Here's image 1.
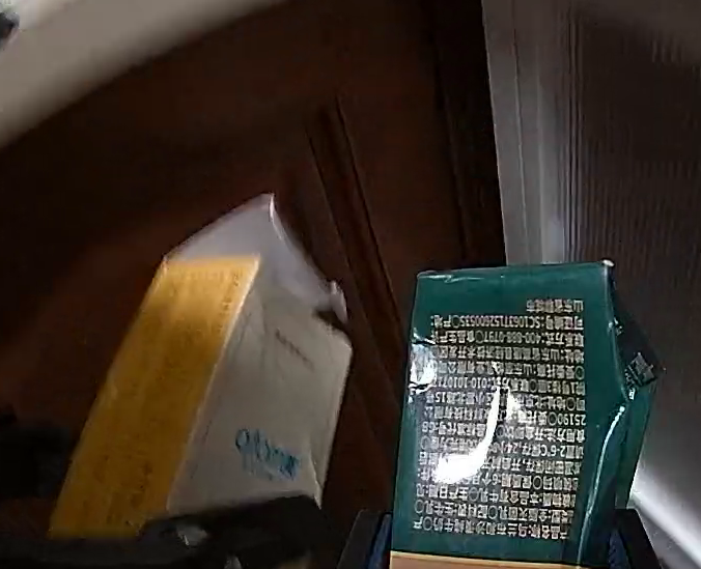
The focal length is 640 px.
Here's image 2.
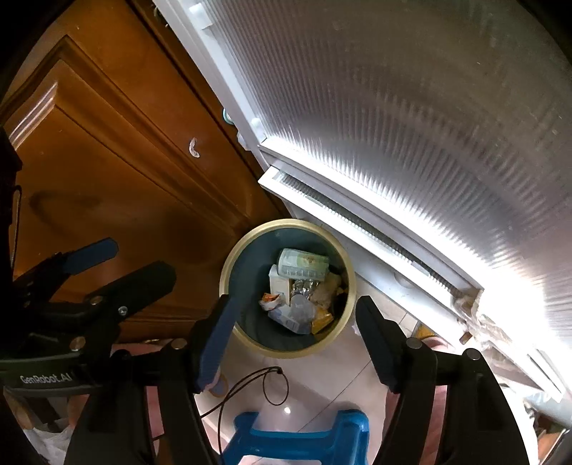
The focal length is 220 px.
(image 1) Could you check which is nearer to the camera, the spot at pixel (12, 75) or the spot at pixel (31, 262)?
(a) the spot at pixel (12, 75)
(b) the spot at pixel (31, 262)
a

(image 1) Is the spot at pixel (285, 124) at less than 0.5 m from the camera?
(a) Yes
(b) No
a

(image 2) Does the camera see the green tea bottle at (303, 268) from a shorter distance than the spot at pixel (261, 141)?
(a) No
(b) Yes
a

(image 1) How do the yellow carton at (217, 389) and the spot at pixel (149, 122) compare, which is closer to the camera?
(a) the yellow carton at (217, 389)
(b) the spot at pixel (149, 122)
a

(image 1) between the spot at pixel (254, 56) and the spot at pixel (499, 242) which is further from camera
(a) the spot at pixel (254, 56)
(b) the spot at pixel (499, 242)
b

